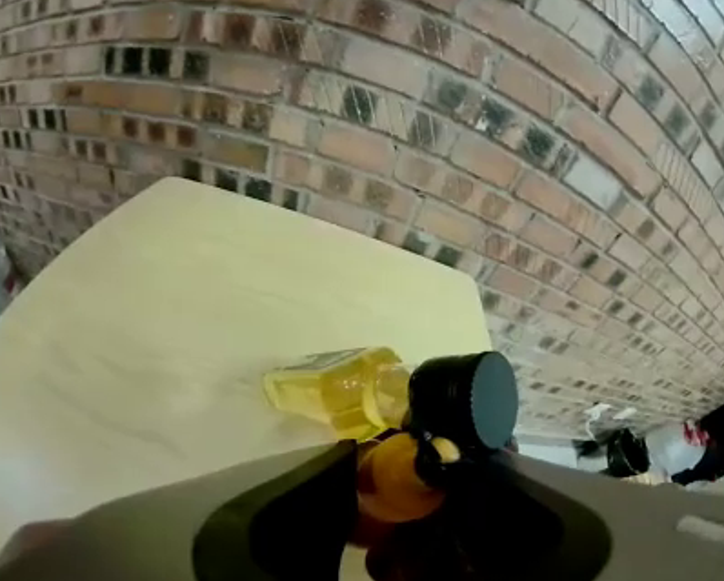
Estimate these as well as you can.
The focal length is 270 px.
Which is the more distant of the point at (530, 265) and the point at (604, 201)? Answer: point at (530, 265)
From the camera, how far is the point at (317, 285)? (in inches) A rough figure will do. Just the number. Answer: 14
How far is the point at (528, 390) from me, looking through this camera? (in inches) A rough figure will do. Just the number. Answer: 30
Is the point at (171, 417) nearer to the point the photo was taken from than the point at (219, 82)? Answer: yep
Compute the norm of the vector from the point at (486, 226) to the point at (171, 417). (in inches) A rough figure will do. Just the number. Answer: 20
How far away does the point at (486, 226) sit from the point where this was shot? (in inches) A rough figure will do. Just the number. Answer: 17
